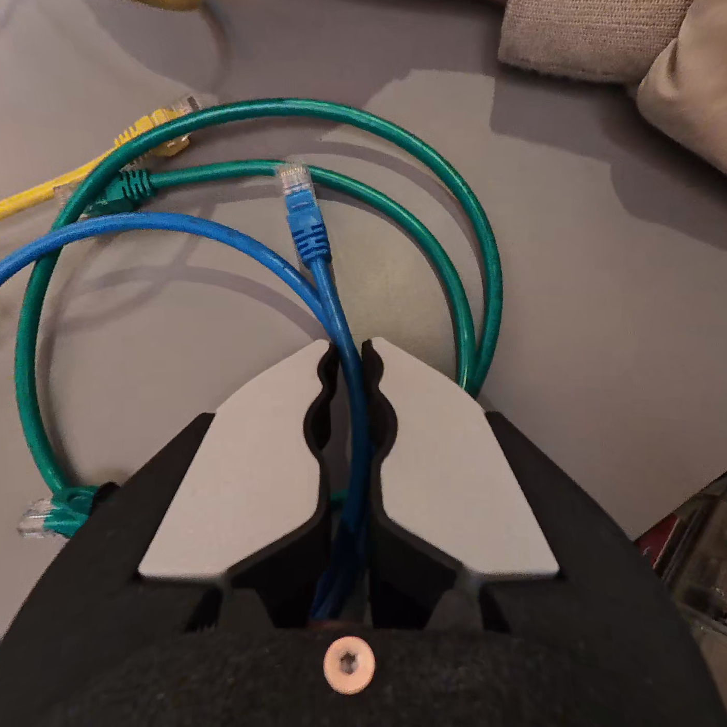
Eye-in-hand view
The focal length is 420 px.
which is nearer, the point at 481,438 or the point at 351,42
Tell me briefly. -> Should be the point at 481,438.
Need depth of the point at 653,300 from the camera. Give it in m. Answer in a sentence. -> The point at 653,300 sits about 0.153 metres away.
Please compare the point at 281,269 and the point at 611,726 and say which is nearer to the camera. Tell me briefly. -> The point at 611,726, it seems.
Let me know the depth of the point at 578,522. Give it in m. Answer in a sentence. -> I'd estimate 0.070 metres.
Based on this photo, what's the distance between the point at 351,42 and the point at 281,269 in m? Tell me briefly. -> 0.126 metres or so.
